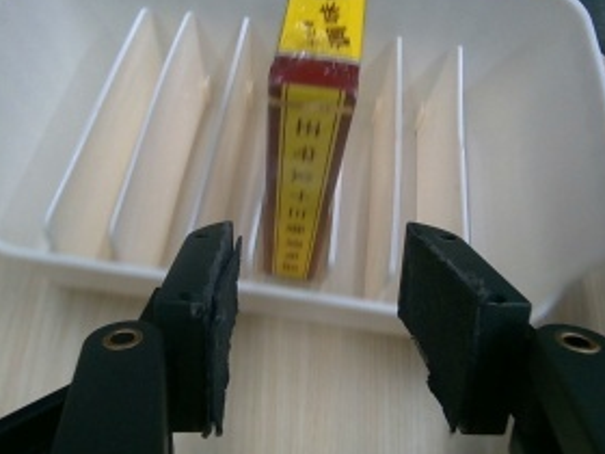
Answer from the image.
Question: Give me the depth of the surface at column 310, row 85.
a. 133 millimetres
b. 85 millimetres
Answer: a

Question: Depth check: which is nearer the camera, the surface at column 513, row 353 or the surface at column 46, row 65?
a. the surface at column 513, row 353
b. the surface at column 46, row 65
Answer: a

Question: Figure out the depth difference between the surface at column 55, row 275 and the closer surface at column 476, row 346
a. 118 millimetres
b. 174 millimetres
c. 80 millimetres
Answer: a

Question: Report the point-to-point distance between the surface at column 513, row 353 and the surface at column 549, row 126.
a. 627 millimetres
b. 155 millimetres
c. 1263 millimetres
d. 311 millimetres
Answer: b

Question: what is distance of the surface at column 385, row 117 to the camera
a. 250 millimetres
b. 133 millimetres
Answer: a

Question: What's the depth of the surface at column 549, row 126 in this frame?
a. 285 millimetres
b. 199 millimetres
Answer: b

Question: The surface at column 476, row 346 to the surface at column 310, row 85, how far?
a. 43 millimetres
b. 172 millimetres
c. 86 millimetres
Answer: c

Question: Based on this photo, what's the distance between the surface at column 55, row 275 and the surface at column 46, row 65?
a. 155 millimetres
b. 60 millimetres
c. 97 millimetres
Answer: c

